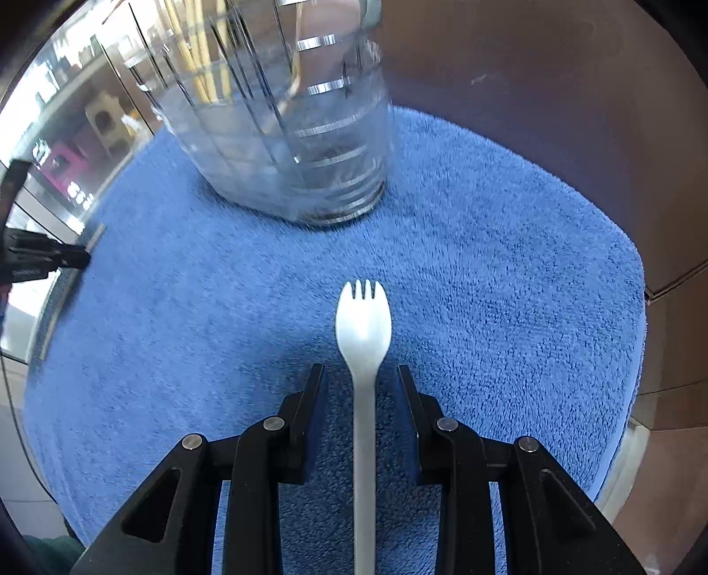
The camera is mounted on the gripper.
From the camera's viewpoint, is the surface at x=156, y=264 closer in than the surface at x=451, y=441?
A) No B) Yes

A) No

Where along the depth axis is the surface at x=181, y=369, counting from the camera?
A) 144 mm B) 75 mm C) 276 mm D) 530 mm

A) 144 mm

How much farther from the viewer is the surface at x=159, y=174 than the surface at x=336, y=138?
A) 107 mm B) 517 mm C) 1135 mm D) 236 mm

A) 107 mm

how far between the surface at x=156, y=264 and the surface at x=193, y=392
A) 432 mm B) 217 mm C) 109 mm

C) 109 mm

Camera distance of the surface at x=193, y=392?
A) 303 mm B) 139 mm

B) 139 mm

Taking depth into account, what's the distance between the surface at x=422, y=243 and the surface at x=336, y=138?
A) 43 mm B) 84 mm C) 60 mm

B) 84 mm

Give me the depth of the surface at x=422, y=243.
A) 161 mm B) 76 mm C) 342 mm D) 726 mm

A) 161 mm

